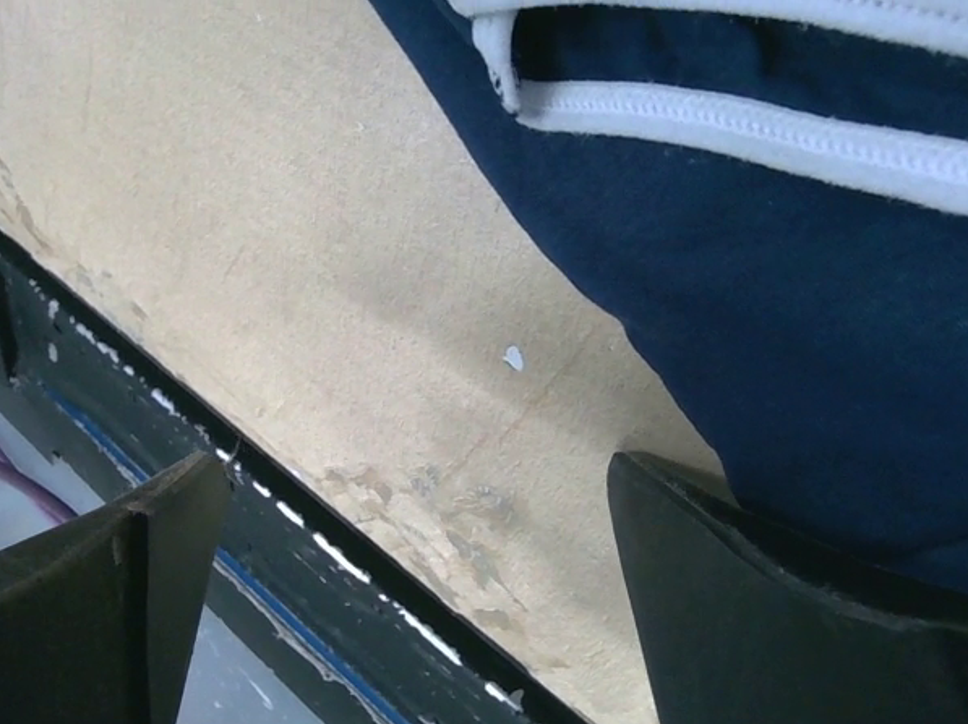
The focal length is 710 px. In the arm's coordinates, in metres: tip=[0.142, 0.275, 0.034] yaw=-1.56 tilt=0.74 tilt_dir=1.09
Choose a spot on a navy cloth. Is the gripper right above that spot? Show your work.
Navy cloth: pixel (863, 329)
Where the gripper would land: (493, 407)
Gap right in the picture ≈ 0.068 m
Gap up in the picture ≈ 0.049 m
Picture right, in the arm's axes = (cos(yaw), sin(yaw)) = (cos(-1.56), sin(-1.56)) = (0.011, -1.000)
Picture up, in the arm's axes = (-sin(yaw), cos(yaw)) = (1.000, 0.011)
Move = gap right × picture right + gap up × picture up = 0.068 × (0.011, -1.000) + 0.049 × (1.000, 0.011) = (0.050, -0.067) m
New position = tip + move = (0.142, 0.275) + (0.050, -0.067) = (0.192, 0.208) m
Distance to move = √(0.050² + (-0.067)²) = 0.084 m
Lined up (within 0.02 m)? 0.084 ≥ 0.02, so no
